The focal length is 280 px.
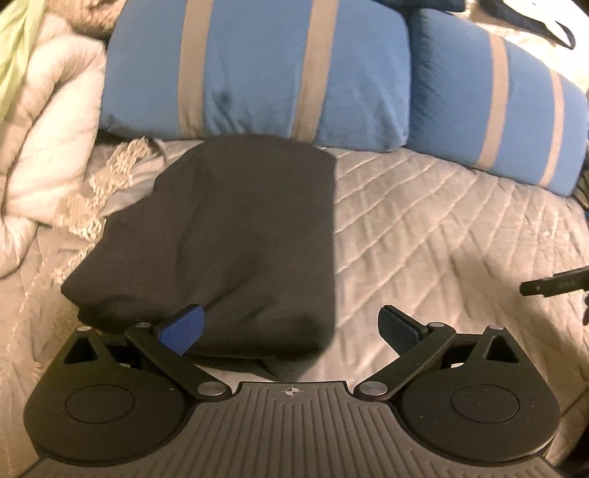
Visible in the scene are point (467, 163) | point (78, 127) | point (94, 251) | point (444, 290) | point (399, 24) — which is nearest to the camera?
point (94, 251)

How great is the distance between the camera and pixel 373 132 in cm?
44.3

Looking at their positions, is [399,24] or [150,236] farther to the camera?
[399,24]

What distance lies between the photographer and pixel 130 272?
183 mm

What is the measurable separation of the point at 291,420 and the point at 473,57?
0.621m

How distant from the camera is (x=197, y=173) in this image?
0.927ft

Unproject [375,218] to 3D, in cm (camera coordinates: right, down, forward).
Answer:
(10.3, -3.4, 32.3)

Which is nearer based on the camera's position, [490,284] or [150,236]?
[150,236]

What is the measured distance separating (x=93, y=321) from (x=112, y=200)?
0.609ft

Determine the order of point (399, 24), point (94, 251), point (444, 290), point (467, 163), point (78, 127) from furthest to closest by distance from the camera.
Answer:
point (467, 163) > point (399, 24) > point (78, 127) > point (444, 290) > point (94, 251)

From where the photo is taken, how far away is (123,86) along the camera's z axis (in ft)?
1.128

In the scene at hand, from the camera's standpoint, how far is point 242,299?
179mm

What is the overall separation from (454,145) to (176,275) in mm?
537

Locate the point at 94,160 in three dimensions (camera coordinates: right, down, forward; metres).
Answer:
(-0.347, -0.151, 0.372)

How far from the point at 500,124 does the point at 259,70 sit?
0.487 meters

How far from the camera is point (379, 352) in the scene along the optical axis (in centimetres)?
19.6

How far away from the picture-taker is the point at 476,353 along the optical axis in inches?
2.70

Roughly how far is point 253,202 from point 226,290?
0.100 metres

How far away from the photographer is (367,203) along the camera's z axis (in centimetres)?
34.5

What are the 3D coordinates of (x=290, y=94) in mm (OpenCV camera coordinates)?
(-2, -251, 401)

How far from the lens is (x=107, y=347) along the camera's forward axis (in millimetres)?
75

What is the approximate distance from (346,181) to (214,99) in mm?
256

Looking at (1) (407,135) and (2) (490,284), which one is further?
(1) (407,135)
